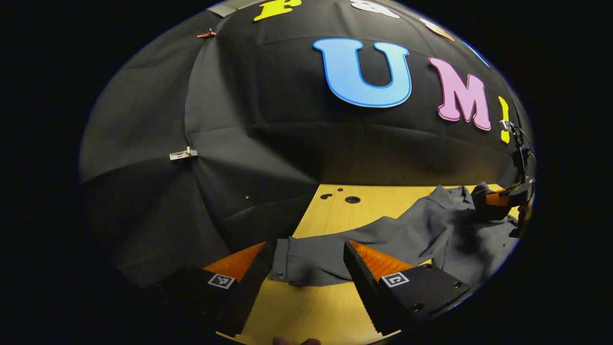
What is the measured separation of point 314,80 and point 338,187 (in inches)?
17.42

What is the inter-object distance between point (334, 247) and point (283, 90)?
52.2 cm

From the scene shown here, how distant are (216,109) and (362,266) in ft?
2.009

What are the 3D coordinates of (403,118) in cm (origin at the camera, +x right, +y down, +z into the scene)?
(31.7, -21.5, 39.1)

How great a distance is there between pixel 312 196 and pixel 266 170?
0.220 meters

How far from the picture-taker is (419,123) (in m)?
0.383

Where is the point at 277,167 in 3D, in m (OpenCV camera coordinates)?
(-0.106, -0.038, 0.570)

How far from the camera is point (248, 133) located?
0.518m

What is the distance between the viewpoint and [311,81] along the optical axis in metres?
0.397

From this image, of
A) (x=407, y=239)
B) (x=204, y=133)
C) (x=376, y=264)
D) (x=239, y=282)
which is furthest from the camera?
(x=204, y=133)

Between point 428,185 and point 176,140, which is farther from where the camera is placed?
point 428,185

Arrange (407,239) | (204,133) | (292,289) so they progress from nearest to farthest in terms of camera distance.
(292,289) < (407,239) < (204,133)

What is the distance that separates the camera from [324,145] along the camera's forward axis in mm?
517

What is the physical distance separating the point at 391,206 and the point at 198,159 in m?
0.651

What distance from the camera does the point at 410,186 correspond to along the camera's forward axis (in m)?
0.522

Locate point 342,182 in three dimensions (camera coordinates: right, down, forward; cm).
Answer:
(14.6, 2.7, 60.1)

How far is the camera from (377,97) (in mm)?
374

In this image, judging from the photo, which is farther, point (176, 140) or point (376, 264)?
point (176, 140)

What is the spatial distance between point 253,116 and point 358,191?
1.603 ft

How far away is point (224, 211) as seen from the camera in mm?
491

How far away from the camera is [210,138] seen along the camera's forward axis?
45.0 centimetres

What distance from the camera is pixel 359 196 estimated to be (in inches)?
19.43

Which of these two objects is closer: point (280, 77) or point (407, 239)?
point (407, 239)
